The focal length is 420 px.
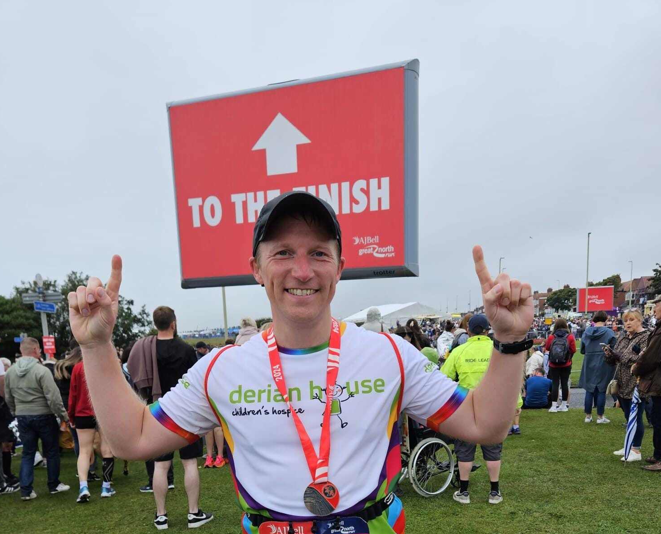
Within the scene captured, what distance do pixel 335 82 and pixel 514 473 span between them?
5260mm

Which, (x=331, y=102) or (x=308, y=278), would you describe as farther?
(x=331, y=102)

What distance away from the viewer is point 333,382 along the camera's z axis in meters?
1.40

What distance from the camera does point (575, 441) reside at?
262 inches

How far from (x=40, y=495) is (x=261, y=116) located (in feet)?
19.2

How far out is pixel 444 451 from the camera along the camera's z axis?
5.19 meters

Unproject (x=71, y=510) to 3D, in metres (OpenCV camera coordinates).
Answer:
(-3.13, 2.95, 5.11)

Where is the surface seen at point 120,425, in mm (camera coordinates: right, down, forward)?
(-703, 532, 1417)

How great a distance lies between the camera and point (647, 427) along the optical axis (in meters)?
7.47

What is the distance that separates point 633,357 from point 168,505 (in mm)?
6427

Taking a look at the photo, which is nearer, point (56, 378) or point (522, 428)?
point (56, 378)

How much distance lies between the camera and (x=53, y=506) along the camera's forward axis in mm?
5322

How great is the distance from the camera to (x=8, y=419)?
603 centimetres

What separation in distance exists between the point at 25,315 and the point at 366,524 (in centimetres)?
4719

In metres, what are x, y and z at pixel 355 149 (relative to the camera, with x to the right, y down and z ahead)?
(0.25, -1.19, 4.24)

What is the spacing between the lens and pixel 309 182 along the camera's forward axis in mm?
4425

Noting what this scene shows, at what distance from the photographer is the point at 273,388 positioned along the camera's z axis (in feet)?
4.64

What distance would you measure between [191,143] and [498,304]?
4269 mm

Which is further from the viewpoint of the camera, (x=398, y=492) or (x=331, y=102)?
(x=398, y=492)

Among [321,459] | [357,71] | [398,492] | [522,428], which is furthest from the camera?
[522,428]

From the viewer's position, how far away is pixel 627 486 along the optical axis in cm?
483

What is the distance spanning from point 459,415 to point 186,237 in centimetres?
405

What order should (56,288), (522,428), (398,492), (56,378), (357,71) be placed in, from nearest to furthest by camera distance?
(357,71) → (398,492) → (56,378) → (522,428) → (56,288)
